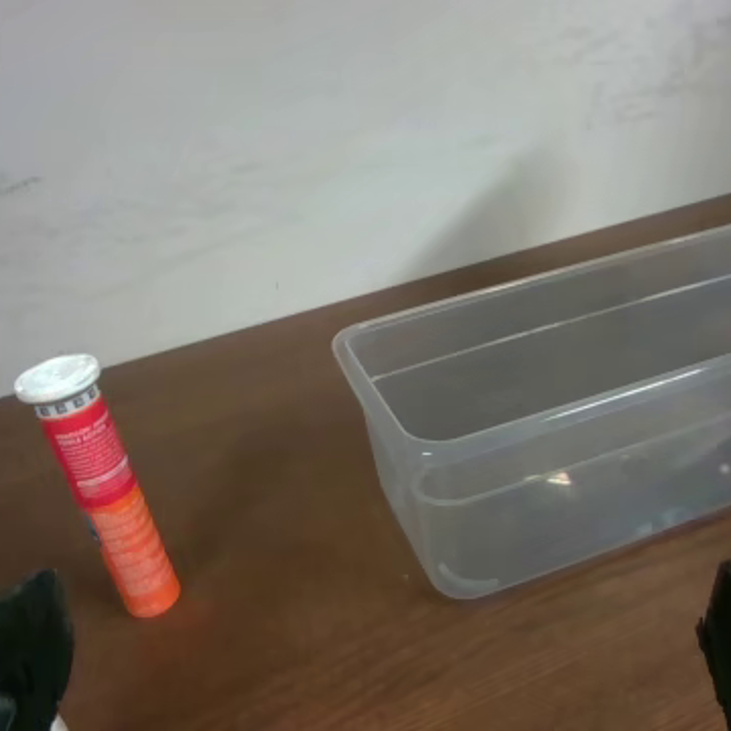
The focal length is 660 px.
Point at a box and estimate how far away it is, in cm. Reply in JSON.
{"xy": [587, 468], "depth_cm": 29.4}
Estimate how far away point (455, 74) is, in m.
0.630
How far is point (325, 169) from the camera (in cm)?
62.2
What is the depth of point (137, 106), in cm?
54.3
